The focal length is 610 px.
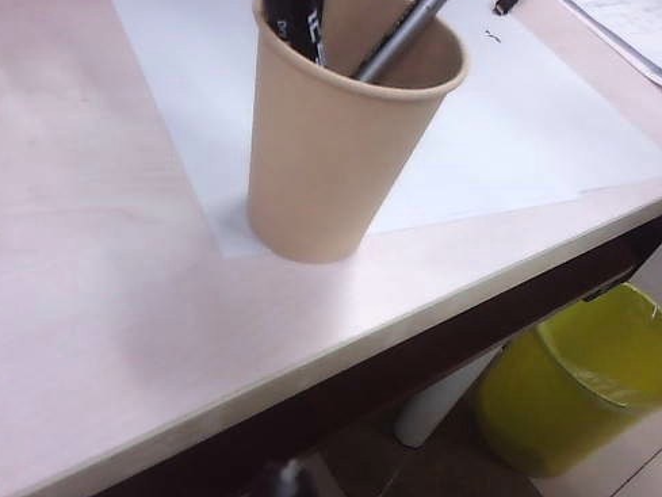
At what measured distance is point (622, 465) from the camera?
1.065 metres

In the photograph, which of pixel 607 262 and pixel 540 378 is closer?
pixel 607 262

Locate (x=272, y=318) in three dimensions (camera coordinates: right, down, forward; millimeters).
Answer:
(-22, 26, 229)

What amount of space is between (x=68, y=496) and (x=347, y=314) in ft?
0.361

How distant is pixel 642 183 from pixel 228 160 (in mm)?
247

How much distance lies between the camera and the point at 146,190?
25.7 centimetres

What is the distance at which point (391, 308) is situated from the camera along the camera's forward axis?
247 mm

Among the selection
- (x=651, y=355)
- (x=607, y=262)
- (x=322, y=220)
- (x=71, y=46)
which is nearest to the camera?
(x=322, y=220)

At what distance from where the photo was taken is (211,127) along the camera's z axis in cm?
29.6

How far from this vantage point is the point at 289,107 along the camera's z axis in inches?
7.45

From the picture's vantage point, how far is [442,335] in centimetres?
28.7

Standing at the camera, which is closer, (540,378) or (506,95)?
(506,95)

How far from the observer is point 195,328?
0.717 feet

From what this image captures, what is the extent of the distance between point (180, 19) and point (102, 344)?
0.221 m

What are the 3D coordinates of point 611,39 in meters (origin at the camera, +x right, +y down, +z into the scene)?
(0.236, -0.175, 0.510)

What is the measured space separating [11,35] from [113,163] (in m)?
0.102

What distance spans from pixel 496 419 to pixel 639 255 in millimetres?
672

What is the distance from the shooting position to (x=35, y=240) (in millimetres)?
227

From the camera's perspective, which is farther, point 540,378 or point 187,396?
point 540,378

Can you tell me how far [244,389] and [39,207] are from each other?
0.107 meters

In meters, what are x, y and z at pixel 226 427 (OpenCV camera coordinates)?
(-0.036, 0.062, 0.216)

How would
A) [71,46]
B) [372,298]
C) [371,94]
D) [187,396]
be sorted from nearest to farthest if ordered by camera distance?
[371,94], [187,396], [372,298], [71,46]

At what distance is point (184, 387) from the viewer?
202 millimetres
